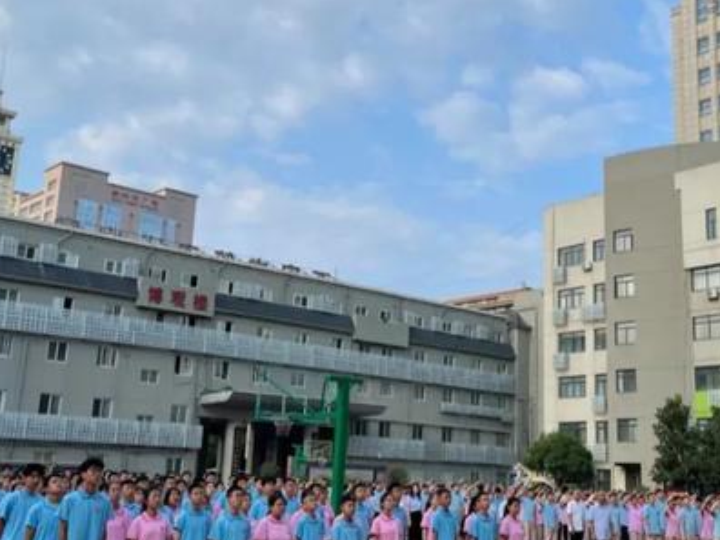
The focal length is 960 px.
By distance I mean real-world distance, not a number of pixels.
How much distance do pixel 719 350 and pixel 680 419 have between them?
175 inches

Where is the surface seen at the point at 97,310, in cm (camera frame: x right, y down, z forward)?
(-1021, 155, 3836)

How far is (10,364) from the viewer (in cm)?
3604

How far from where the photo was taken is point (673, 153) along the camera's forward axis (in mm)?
45778

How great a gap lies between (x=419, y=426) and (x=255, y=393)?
10597 mm

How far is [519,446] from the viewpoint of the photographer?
173ft

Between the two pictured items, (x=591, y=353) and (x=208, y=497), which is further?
(x=591, y=353)

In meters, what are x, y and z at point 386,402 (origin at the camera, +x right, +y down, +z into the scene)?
(1.31, 6.44, 46.72)

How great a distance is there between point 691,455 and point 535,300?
18.6 m

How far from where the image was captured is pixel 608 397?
4617cm

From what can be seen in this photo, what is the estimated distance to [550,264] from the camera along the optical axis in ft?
170

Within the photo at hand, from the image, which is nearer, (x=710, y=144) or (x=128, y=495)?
(x=128, y=495)

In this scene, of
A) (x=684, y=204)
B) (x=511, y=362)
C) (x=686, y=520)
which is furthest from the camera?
(x=511, y=362)

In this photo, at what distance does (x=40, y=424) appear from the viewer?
35.7m

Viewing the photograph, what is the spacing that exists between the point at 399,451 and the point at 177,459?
11.6m

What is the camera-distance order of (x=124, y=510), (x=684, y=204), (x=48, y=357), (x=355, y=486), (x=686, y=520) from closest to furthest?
(x=124, y=510)
(x=355, y=486)
(x=686, y=520)
(x=48, y=357)
(x=684, y=204)

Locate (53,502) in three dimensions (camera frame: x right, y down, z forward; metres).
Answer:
(-2.89, 2.20, 9.41)

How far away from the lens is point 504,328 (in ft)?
178

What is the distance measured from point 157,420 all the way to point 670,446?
69.0 feet

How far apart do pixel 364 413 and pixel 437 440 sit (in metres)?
6.24

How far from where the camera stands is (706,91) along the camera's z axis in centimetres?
6390

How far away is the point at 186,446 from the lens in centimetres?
3922

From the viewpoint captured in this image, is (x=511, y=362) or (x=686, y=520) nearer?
(x=686, y=520)
